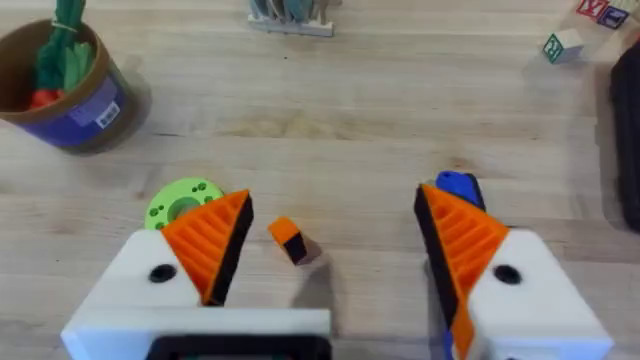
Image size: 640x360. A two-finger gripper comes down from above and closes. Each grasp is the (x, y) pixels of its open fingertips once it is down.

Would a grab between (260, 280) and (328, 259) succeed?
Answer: No

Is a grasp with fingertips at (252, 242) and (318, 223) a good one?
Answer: Yes

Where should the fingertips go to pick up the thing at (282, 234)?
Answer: [[268, 250], [304, 222]]

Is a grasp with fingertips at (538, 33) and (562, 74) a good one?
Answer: Yes

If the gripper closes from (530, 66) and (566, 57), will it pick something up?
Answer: No

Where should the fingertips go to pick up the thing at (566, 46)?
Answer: [[547, 36], [572, 68]]

